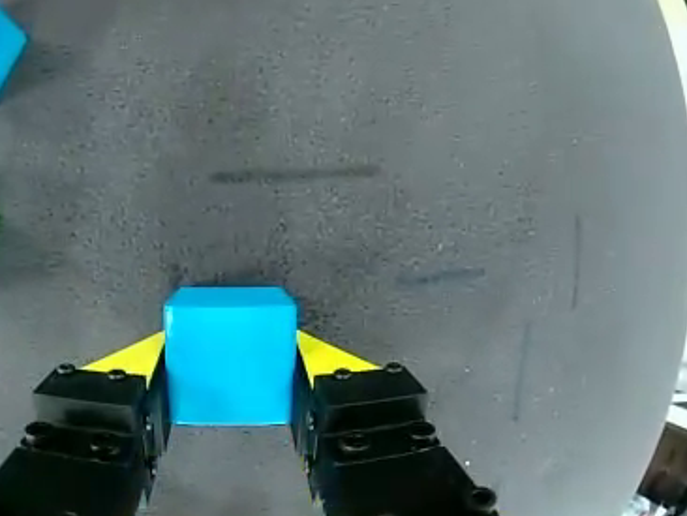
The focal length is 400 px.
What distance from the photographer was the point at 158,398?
76mm

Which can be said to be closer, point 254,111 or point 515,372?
point 254,111

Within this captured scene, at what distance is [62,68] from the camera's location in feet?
0.295

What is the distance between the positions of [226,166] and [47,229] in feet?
0.195

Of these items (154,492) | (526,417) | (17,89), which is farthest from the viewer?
(526,417)

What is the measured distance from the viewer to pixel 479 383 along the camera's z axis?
0.478 feet

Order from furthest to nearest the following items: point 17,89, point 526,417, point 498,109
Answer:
1. point 526,417
2. point 498,109
3. point 17,89

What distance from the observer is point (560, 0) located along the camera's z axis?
147 mm

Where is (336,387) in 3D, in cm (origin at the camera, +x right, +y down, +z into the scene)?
(0.0, 2.6, 7.6)

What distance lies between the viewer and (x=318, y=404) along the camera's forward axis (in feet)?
0.237

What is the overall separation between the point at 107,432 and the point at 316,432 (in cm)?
3.9

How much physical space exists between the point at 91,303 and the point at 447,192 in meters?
0.120

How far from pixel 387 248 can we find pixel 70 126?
107 millimetres

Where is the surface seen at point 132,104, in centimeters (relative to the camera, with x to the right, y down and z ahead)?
(-6.1, -4.5, 9.9)

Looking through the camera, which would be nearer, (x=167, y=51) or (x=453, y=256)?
(x=167, y=51)

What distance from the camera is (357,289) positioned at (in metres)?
0.125

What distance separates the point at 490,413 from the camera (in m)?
0.150

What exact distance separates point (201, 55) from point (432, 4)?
88 millimetres

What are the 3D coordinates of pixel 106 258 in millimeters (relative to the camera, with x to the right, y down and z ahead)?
(-69, 2, 102)

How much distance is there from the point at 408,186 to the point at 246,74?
0.062 meters

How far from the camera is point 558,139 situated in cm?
14.8

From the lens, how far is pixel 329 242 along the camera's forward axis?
0.121 m

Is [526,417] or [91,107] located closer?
[91,107]
